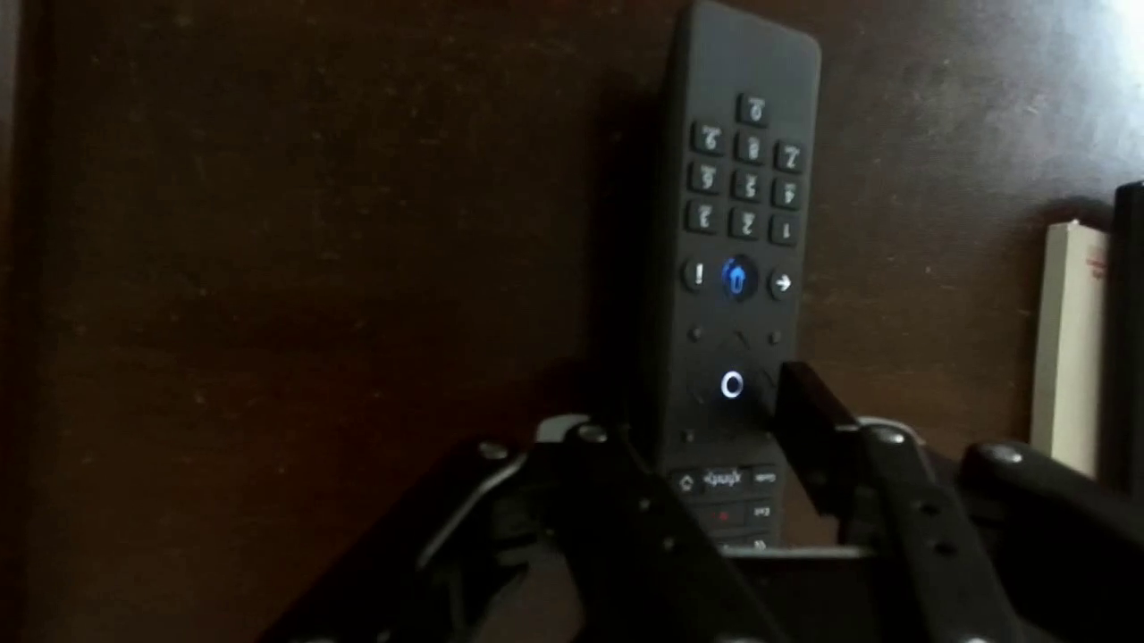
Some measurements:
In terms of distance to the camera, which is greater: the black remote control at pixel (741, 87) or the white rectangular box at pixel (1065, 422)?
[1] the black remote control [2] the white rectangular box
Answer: 2
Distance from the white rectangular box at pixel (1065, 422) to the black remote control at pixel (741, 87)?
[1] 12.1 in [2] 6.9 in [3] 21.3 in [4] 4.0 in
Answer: 2
